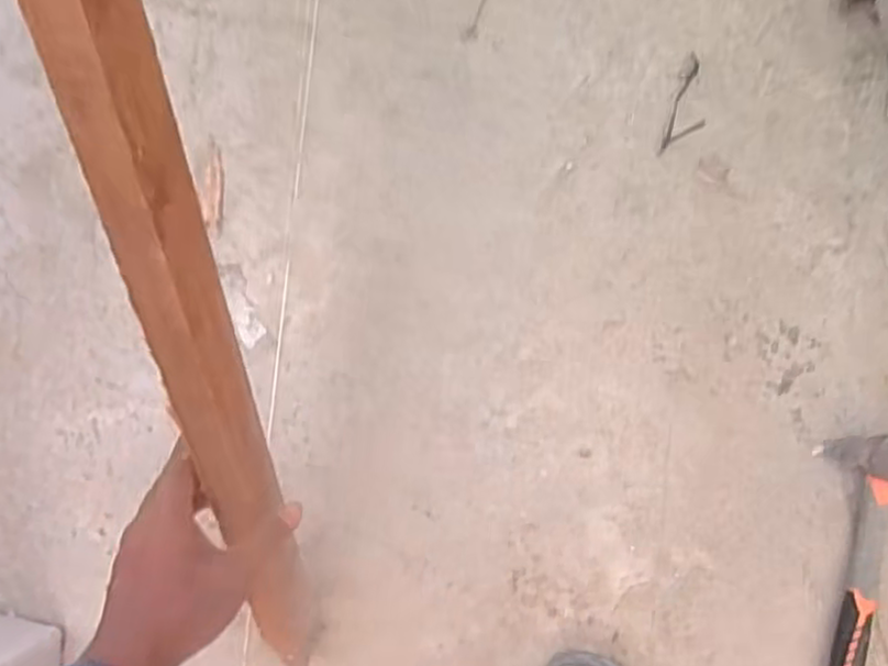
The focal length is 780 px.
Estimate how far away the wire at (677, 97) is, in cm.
69.2
